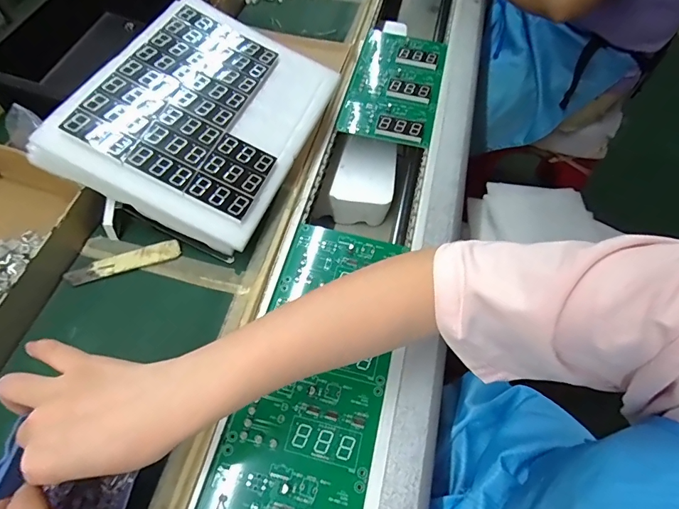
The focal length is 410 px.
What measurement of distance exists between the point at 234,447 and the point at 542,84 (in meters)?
0.836

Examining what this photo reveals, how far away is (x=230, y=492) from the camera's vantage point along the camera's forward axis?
329 mm

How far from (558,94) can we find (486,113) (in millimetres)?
138

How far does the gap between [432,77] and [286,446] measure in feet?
1.666

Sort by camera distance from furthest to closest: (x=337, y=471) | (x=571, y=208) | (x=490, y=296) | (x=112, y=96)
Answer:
(x=571, y=208)
(x=112, y=96)
(x=337, y=471)
(x=490, y=296)

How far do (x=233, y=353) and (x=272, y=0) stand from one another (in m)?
0.606

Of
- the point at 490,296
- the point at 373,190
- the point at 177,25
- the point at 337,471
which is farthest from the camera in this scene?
the point at 373,190

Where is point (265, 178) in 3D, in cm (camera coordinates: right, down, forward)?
(-7.6, -7.8, 42.4)

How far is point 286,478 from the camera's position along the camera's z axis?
1.095 ft

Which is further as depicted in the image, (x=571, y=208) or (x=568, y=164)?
(x=568, y=164)

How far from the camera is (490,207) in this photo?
819 millimetres

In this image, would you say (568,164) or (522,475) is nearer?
(522,475)

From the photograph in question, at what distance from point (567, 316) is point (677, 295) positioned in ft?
0.171

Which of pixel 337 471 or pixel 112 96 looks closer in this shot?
pixel 337 471

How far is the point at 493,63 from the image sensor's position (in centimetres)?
86.3

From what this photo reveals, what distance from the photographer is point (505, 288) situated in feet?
0.866

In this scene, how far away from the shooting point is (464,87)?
0.578 metres

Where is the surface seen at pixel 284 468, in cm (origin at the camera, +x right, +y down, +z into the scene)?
(-4.5, 17.5, 33.8)

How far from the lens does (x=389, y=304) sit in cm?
28.6

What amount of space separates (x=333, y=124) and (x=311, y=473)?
406 mm

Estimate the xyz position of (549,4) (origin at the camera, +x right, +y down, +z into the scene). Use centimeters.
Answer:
(30.7, -36.4, 60.2)

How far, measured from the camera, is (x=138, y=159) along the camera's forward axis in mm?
388

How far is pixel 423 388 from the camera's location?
36.2 cm
